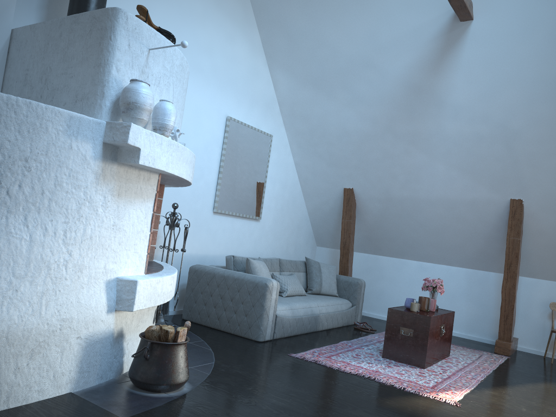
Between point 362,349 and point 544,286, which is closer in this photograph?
point 362,349

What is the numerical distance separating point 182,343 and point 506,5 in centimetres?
432

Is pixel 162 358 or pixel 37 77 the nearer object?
pixel 162 358

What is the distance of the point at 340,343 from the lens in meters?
5.09

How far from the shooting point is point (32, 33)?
3417mm

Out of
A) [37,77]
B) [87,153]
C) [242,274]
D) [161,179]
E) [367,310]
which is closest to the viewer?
[87,153]

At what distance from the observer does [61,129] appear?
270 centimetres

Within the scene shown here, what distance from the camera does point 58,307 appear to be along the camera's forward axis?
2.66 m

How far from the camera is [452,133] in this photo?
5.71 metres

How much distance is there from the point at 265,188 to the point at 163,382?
4048 millimetres

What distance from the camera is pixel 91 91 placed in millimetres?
2963

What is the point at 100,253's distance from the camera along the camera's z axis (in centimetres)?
294

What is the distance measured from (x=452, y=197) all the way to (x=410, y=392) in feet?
10.5

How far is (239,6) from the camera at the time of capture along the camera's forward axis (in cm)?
594

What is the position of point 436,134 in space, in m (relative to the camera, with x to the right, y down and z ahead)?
(1.91, -0.90, 5.82)

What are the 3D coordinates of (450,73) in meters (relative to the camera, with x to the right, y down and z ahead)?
(1.91, -1.50, 5.32)

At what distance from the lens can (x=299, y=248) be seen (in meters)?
7.61

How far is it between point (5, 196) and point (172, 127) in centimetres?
110

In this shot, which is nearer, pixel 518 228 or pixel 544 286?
pixel 518 228

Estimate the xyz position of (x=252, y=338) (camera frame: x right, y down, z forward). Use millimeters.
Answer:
(-252, 1268, 4696)

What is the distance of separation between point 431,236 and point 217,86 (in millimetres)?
3549

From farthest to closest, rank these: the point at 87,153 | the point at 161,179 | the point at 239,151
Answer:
the point at 239,151 → the point at 161,179 → the point at 87,153

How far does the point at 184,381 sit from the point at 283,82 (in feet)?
14.9
